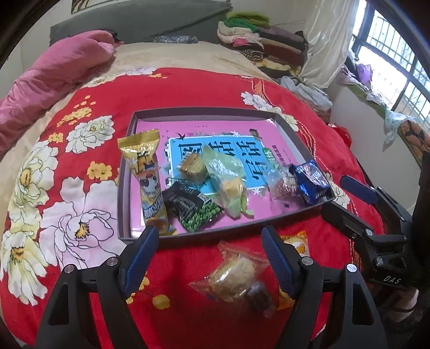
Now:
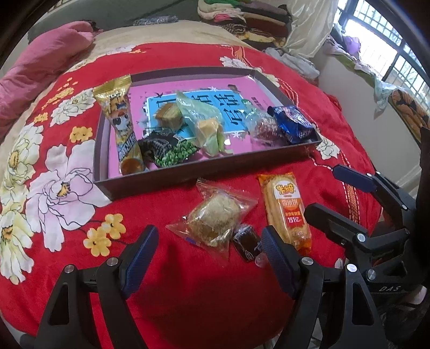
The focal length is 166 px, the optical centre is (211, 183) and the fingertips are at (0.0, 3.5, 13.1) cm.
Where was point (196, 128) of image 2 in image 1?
[220, 188]
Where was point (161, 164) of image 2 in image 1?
[187, 226]
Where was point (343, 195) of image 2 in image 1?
[347, 250]
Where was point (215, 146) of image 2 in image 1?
[238, 208]
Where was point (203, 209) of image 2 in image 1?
[225, 273]
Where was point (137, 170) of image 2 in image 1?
[163, 230]
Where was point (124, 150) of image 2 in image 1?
[151, 211]
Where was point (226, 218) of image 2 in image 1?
[244, 280]
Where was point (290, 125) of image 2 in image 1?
[309, 187]
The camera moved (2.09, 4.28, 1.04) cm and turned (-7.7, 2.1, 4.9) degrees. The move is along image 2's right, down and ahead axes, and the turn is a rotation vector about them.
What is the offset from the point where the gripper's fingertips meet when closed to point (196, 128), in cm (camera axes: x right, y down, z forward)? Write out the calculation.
In image 1: (220, 188)
Lens distortion: too large to triangulate
Depth by eye ≈ 17.7 cm
Right of the camera ≈ -1.7 cm
Down from the camera ≈ -6.2 cm
From the fingertips = (right, down, depth) - fingertips = (-1.7, -6.2, 17.7) - (0.0, 3.5, 13.1) = (-1.7, -9.7, 4.6) cm
Between the fingers? no
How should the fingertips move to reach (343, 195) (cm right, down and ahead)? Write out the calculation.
In image 1: (347, 250)
Lens distortion: too large to triangulate
Depth by eye ≈ 20.2 cm
Right of the camera ≈ 20.8 cm
Down from the camera ≈ 1.8 cm
From the fingertips = (right, down, depth) - fingertips = (20.8, 1.8, 20.2) - (0.0, 3.5, 13.1) = (20.8, -1.7, 7.1) cm
Between the fingers? no
